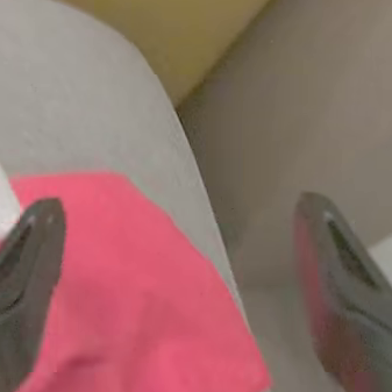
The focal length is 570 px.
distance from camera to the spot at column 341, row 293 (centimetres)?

roughly 8.4 centimetres

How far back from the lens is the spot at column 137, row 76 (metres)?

roughly 0.413 metres

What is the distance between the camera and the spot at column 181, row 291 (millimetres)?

roughly 269 millimetres

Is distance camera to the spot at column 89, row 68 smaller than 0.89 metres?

yep

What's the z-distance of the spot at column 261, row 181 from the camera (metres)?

roughly 0.615 metres

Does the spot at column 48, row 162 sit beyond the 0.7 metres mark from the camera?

nope

